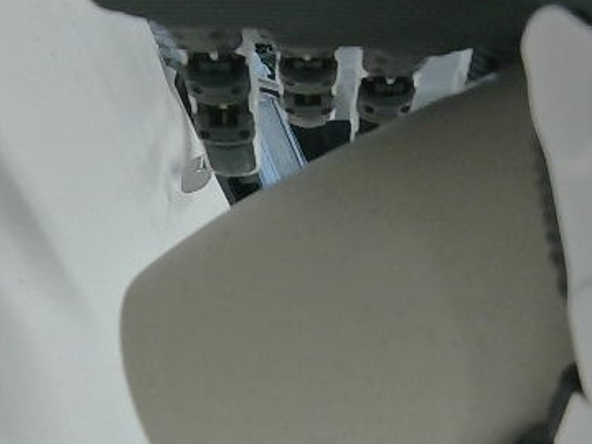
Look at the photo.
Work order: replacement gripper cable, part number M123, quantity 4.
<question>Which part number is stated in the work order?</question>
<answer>M123</answer>
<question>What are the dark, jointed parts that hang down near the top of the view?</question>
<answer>They appear to be the mechanical fingers of a robotic hand.</answer>
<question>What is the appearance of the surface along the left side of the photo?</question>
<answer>It is a plain, smooth, whitish surface.</answer>
<question>Distance from camera to the point at [549, 286]: does it exceed 20 centimetres? Answer yes or no.</question>
<answer>no</answer>
<question>Which is at a greater distance from the camera, the point at [396, 155] or the point at [91, 245]?</question>
<answer>point at [91, 245]</answer>
<question>The spot at pixel [355, 325] is less than 20 centimetres from camera, true? Answer yes or no.</question>
<answer>yes</answer>
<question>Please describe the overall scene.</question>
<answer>Dark, segmented robotic fingers extend down from the top of the view, behind a large, smooth, greyish-beige object that fills much of the frame. A whitish surface lies to the left, and a pale, rounded part is visible along the right edge.</answer>
